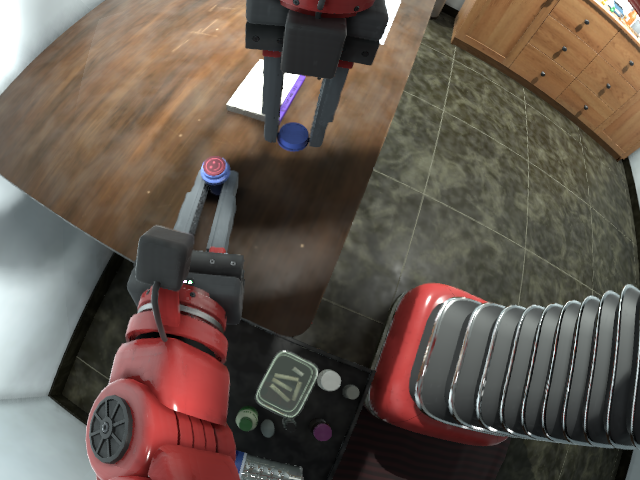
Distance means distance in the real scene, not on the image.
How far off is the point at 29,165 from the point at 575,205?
2195mm

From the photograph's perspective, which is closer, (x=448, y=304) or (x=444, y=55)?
(x=448, y=304)

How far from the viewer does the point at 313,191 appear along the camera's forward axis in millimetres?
335

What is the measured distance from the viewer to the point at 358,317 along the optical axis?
1057 millimetres

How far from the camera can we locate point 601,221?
1.498 m

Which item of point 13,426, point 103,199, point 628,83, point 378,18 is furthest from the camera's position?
point 628,83

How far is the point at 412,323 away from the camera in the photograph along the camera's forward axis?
857 mm

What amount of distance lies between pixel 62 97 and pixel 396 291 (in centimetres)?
107.5

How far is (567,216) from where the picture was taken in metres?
1.431

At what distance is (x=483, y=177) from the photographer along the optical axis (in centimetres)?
138.5

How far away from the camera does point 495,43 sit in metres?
1.625

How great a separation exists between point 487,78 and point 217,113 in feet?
6.623

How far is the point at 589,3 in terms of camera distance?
41.15 inches

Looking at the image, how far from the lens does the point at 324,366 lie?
0.794m

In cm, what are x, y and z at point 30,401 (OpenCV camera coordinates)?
(-83.1, 46.3, 59.2)

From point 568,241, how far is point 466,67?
1207mm

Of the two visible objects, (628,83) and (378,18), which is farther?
(628,83)

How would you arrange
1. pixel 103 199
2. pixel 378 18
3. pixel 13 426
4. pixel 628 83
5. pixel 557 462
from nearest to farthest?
1. pixel 378 18
2. pixel 103 199
3. pixel 13 426
4. pixel 557 462
5. pixel 628 83

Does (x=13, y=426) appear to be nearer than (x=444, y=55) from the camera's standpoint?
Yes

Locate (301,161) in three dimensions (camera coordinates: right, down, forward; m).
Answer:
(-0.020, -0.085, 0.346)

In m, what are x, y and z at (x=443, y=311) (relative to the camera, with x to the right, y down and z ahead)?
(0.336, 0.194, 0.832)

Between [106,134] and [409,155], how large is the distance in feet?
4.037

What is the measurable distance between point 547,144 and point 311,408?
194.8 centimetres
